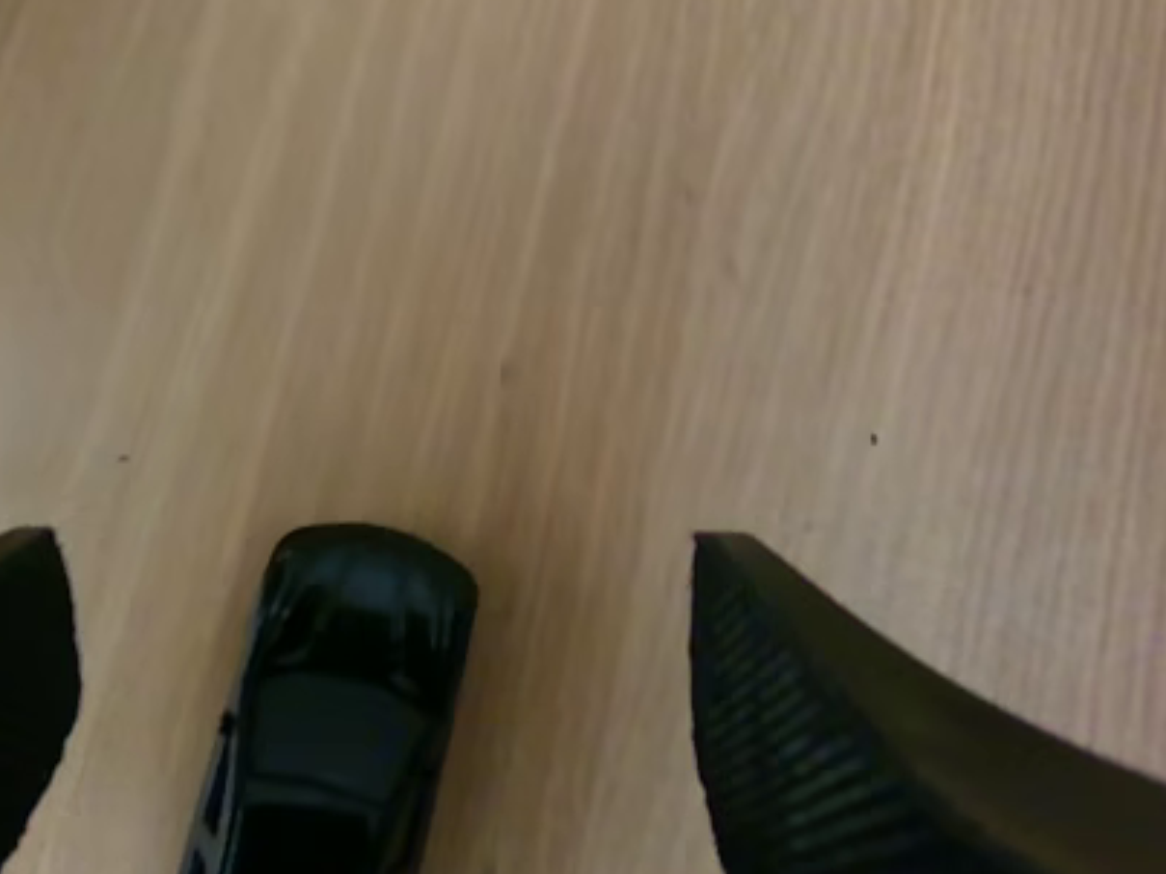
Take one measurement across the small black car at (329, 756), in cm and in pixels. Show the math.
Actual size ≈ 2.7 cm
Edges: (222, 726), (436, 786)
Size in pixels = √((436 - 222)² + (786 - 726)²) = 222 px
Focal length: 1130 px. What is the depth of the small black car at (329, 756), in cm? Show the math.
Depth = focal length · actual size / size in pixels = 1130 · 2.7 / 222 = 13.7 cm
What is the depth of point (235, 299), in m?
0.16
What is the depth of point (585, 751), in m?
0.15
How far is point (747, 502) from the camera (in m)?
0.16
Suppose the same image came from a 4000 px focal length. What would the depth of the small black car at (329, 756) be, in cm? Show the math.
Depth = focal length · actual size / size in pixels = 4000 · 2.7 / 222 = 48.6 cm
